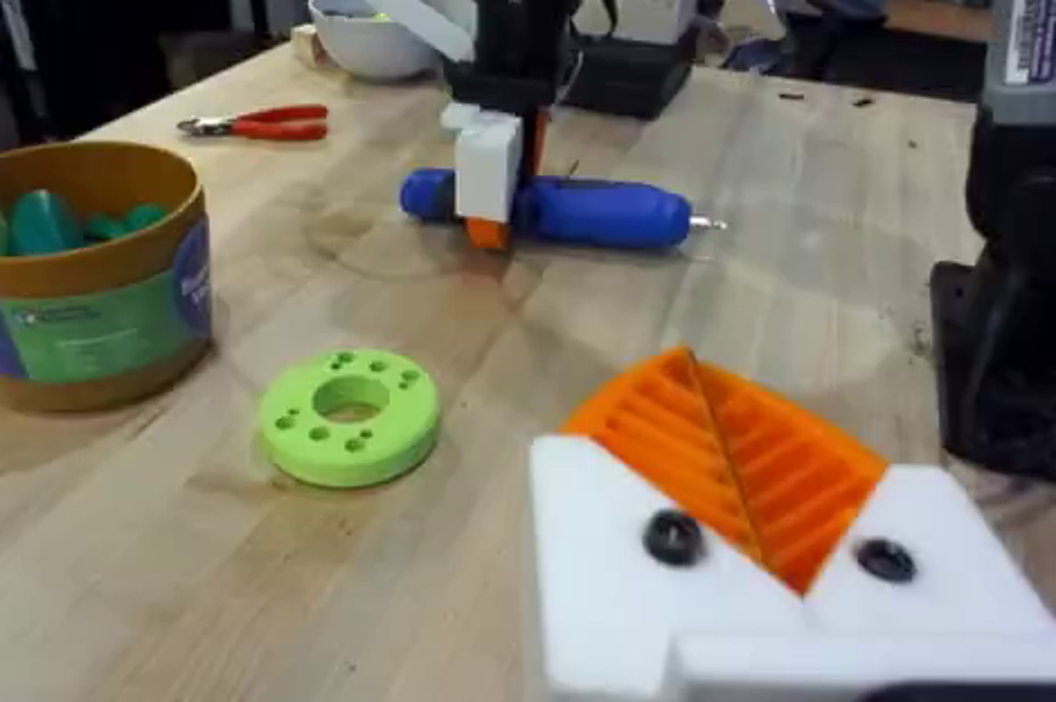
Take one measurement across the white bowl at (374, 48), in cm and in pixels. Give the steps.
Physical span ≈ 13.2 cm
Edge pixels: (309, 4), (414, 75)
Span in pixels = √((414 − 309)² + (75 − 4)²) = 127 px
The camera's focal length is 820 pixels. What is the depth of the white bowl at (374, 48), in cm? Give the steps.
Depth = focal length × physical span / span in pixels = 820 × 13.2 / 127 = 85.2 cm
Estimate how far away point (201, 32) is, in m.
2.254
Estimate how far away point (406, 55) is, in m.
0.834
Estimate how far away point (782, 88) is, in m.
0.876
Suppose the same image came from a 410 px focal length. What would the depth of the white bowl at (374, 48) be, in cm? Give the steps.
Depth = focal length × physical span / span in pixels = 410 × 13.2 / 127 = 42.6 cm
